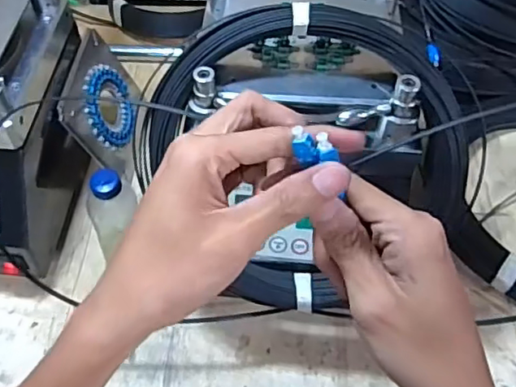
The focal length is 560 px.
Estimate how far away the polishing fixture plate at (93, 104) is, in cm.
75.7
